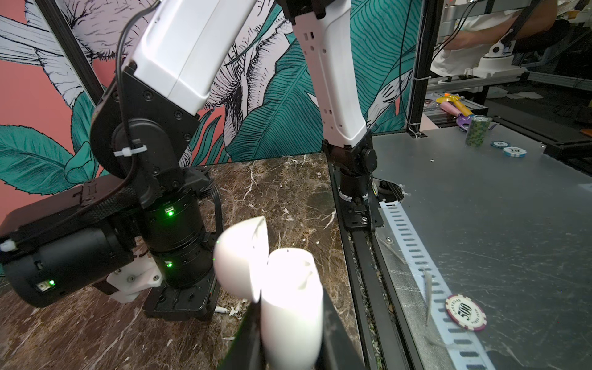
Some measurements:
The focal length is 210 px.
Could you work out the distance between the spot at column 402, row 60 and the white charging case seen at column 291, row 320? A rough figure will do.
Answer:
~29 inches
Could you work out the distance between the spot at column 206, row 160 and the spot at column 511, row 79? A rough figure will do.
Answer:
~53 inches
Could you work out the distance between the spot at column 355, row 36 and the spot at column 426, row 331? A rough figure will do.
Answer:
~25 inches
